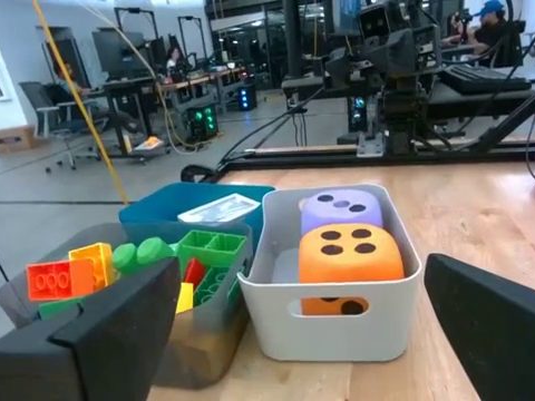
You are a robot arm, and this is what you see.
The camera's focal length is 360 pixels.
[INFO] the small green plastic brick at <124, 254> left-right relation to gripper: left
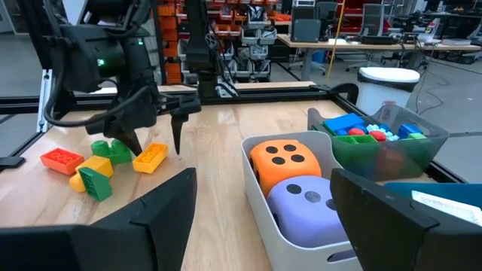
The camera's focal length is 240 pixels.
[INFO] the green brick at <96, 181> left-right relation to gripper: left
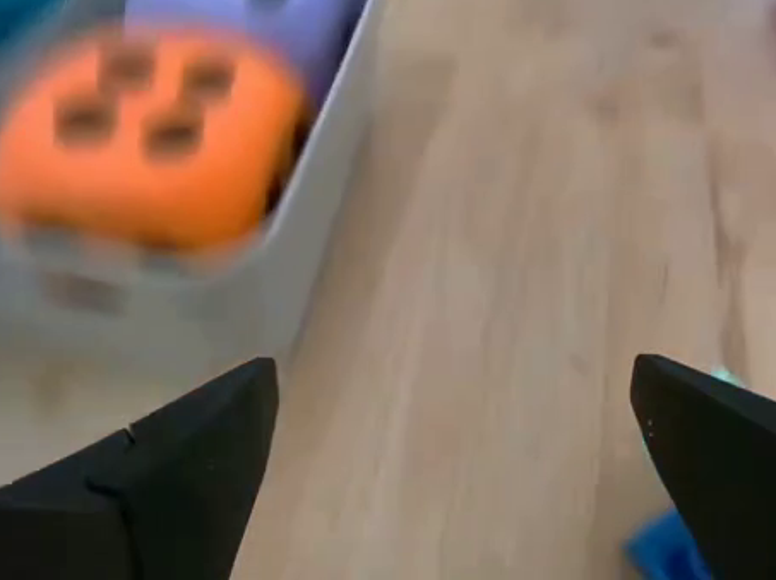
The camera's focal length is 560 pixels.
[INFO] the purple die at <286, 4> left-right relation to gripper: left
